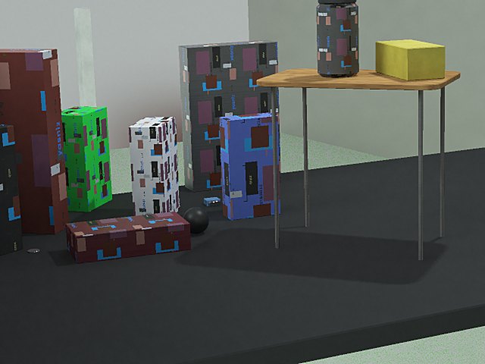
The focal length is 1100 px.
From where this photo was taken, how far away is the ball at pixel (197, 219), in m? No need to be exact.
1.8m

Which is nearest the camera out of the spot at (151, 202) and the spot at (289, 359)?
The spot at (289, 359)

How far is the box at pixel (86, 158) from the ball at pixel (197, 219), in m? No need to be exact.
0.3m

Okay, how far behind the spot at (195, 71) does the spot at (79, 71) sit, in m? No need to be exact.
2.0m

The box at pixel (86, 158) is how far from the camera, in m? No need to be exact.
1.9m

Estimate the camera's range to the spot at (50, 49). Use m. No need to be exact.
1.8m

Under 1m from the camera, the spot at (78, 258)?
No

